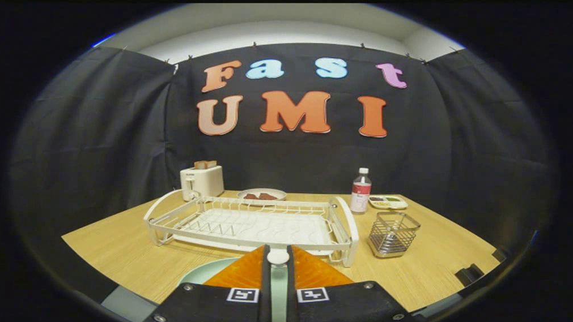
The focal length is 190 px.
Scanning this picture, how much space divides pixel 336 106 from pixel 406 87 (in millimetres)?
468

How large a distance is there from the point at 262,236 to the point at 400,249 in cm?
31.9

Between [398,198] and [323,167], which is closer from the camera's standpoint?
[398,198]

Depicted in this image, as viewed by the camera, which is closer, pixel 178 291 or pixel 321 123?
pixel 178 291

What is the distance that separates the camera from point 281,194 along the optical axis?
788 millimetres

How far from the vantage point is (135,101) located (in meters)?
0.779

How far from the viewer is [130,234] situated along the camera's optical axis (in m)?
0.346

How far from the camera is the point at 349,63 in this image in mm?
837

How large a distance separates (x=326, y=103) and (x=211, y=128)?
613mm

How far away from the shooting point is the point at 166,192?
3.190 feet

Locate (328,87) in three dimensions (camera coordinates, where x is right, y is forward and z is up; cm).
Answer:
(21.3, 85.4, 42.5)

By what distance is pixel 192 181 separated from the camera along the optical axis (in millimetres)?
643

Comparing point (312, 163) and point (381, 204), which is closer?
point (381, 204)

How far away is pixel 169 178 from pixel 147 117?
1.562 feet

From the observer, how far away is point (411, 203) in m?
0.655

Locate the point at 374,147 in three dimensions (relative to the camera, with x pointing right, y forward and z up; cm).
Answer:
(42.9, 83.3, 8.7)

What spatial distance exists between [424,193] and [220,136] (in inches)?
45.47

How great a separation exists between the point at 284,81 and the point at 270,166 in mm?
510

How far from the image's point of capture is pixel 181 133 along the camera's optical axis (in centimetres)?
97.0

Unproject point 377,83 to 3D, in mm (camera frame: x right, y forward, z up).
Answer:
(481, 822, 486)

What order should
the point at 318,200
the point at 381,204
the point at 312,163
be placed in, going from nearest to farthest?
the point at 381,204 < the point at 318,200 < the point at 312,163

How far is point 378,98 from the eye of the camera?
823mm

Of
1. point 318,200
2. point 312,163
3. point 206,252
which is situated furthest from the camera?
point 312,163
